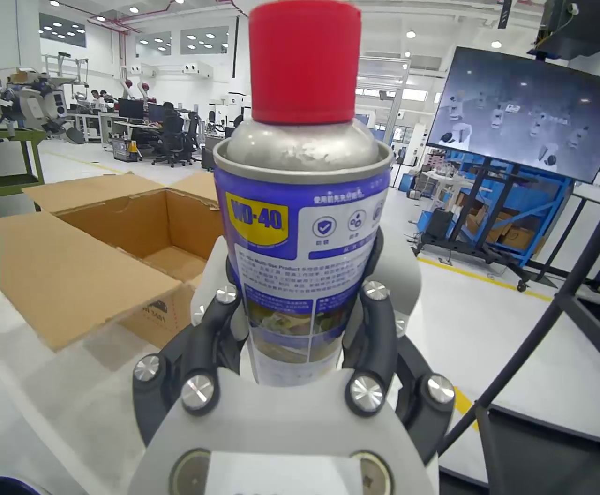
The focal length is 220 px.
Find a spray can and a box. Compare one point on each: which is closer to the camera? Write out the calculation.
Spray can: at (303, 176), depth ≈ 6.0 cm
Box: at (63, 258), depth ≈ 23.7 cm
Depths: 6.0 < 23.7
Answer: spray can
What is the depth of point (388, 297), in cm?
8.1
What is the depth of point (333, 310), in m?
0.089
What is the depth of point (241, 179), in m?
0.066
